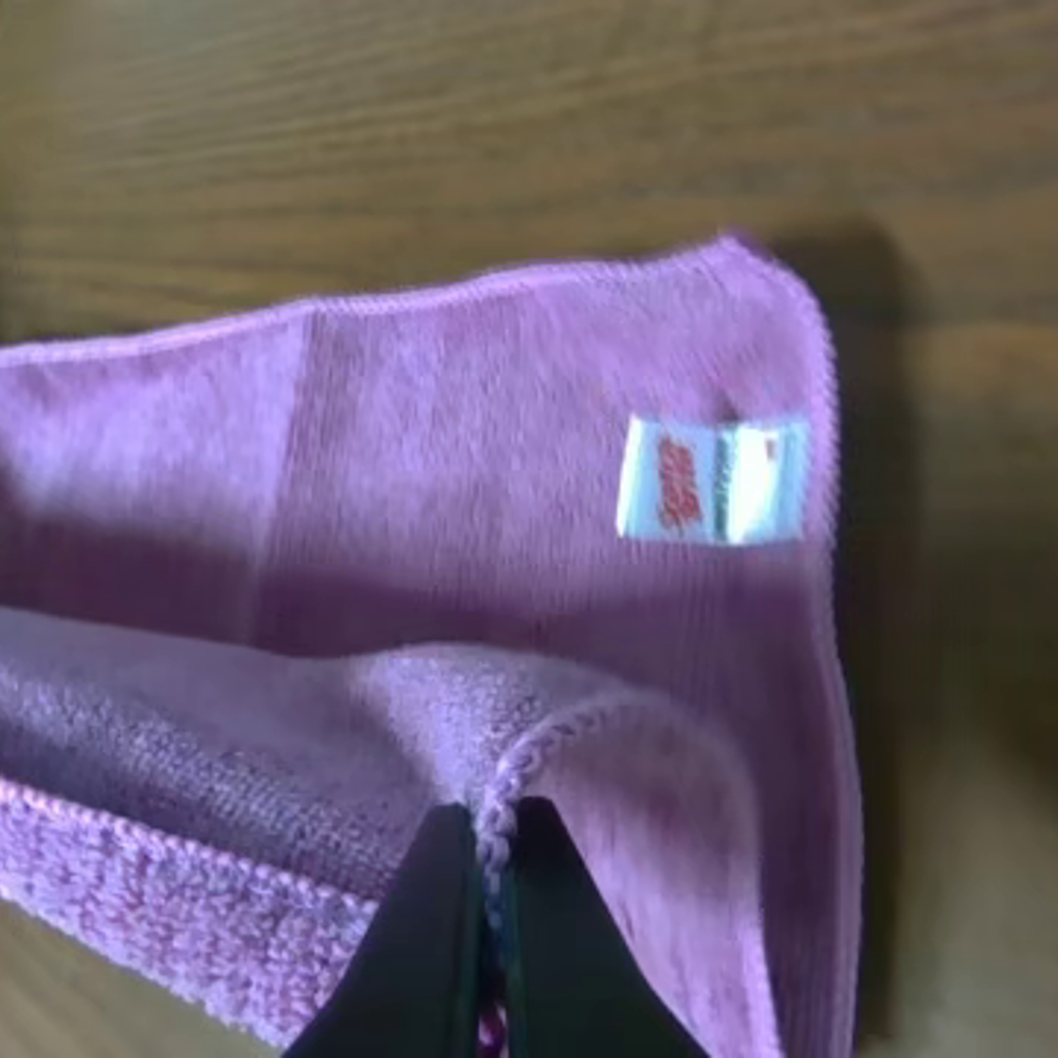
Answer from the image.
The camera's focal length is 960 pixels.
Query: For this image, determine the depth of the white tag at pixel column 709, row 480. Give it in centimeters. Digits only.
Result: 17.7
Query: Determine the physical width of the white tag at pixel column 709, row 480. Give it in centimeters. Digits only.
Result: 2.3
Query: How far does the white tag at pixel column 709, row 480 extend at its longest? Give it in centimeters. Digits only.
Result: 3.5
